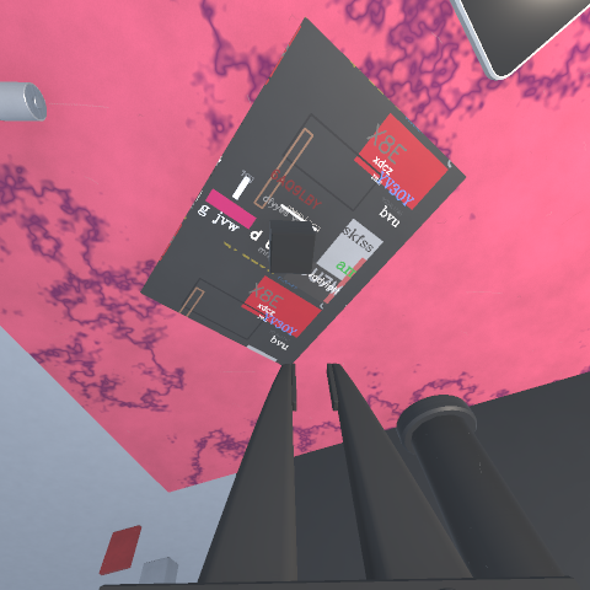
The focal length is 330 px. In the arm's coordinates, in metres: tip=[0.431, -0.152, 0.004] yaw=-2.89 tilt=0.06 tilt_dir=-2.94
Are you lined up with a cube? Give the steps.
Cube: pixel (291, 247)
Where the gripper would land: (290, 259)
Error right in the picture ≈ 0.001 m
Error up in the picture ≈ 0.008 m
Picture right, in the arm's axes = (cos(yaw), sin(yaw)) = (cos(-2.89), sin(-2.89)) = (-0.969, -0.249)
Picture up, in the arm's axes = (-sin(yaw), cos(yaw)) = (0.249, -0.969)
Move = error right × picture right + error up × picture up = 0.001 × (-0.969, -0.249) + 0.008 × (0.249, -0.969) = (0.001, -0.008) m
Target = tip + move = (0.431, -0.152) + (0.001, -0.008) = (0.432, -0.160) m
Length of the move = √(0.001² + (-0.008)²) = 0.008 m
Lined up (within 0.02 m)? 0.008 < 0.02, so yes
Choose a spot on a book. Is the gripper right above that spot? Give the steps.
Book: pixel (301, 172)
Where the gripper would land: (290, 259)
Error right in the picture ≈ 0.010 m
Error up in the picture ≈ 0.049 m
Picture right, in the arm's axes = (cos(yaw), sin(yaw)) = (cos(-2.89), sin(-2.89)) = (-0.969, -0.249)
Picture up, in the arm's axes = (-sin(yaw), cos(yaw)) = (0.249, -0.969)
Move = error right × picture right + error up × picture up = 0.010 × (-0.969, -0.249) + 0.049 × (0.249, -0.969) = (0.003, -0.050) m
Target = tip + move = (0.431, -0.152) + (0.003, -0.050) = (0.434, -0.202) m
Length of the move = √(0.003² + (-0.050)²) = 0.050 m
Lined up (within 0.02 m)? 0.050 ≥ 0.02, so no
